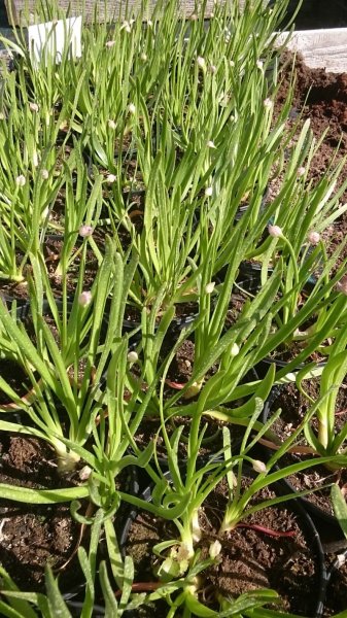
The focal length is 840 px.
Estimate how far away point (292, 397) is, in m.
0.654
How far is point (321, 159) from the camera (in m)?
0.987
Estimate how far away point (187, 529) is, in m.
0.531
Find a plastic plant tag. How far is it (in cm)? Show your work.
Pixel: (55, 40)
Opposite edges: (30, 50), (80, 30)
Span in the image = √((80 − 30)² + (50 − 30)²) = 54 px
True span ≈ 6.0 cm
Depth = focal length × true span / span in the image = 840 × 6.0 / 54 = 93.3 cm
